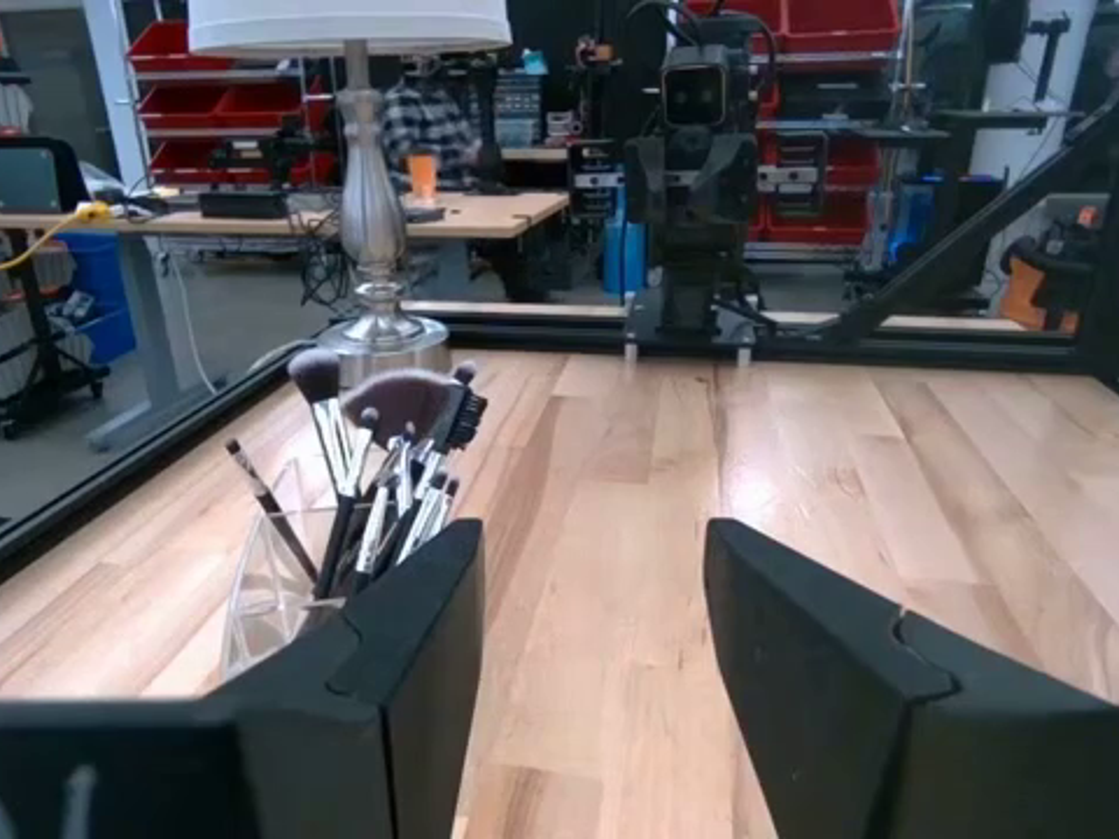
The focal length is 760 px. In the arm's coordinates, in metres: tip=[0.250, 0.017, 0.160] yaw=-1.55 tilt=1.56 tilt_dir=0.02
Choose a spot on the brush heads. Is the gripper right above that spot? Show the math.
Brush heads: at (390, 420)
Spot straight below the gripper: below the picture
Error right in the picture: about -0.068 m
Error up in the picture: about 0.198 m
Picture right, in the arm's axes = (cos(yaw), sin(yaw)) = (cos(-1.55), sin(-1.55)) = (0.021, -1.000)
Picture up, in the arm's axes = (-sin(yaw), cos(yaw)) = (1.000, 0.021)
Move = error right * picture right + error up * picture up = -0.068 * (0.021, -1.000) + 0.198 * (1.000, 0.021) = (0.197, 0.072) m
Target = tip + move = (0.250, 0.017) + (0.197, 0.072) = (0.447, 0.089) m
Distance to move = sqrt(0.197^2 + 0.072^2) = 0.210 m
Lined up (within 0.02 m)? 0.210 >= 0.02, so no
